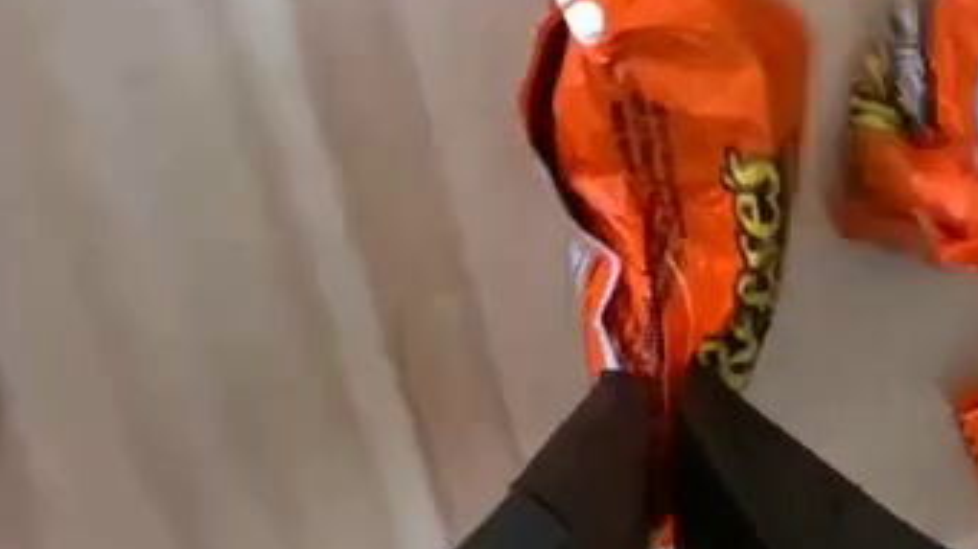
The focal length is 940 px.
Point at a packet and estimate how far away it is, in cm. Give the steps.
Location: (677, 191)
Opposite edges: (524, 114), (797, 157)
Span in pixels = sqrt((797 - 524)**2 + (157 - 114)**2) = 276 px
Real span ~ 3.1 cm
Depth = focal length * real span / span in pixels = 940 * 3.1 / 276 = 10.6 cm
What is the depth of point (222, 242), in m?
0.111
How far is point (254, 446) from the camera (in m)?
0.115
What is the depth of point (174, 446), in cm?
11.3
